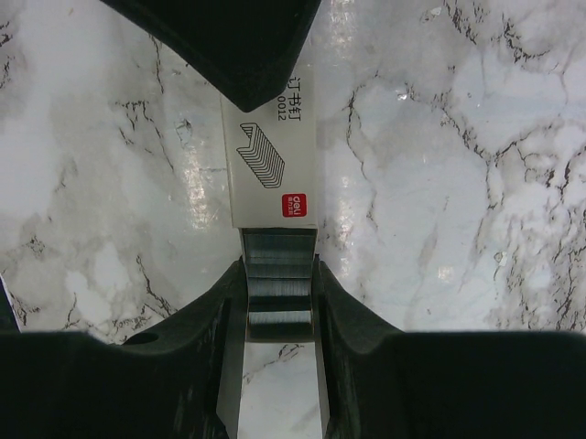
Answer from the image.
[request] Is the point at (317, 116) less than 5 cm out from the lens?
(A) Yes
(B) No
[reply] B
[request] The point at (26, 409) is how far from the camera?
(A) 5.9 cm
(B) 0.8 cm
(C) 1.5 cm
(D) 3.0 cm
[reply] D
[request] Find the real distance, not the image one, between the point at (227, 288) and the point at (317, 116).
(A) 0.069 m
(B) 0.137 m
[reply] A
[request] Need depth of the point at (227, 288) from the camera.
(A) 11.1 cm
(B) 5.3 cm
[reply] A
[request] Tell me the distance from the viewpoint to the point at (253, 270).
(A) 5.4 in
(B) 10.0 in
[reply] A
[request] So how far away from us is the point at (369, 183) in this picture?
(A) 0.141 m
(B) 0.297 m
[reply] A
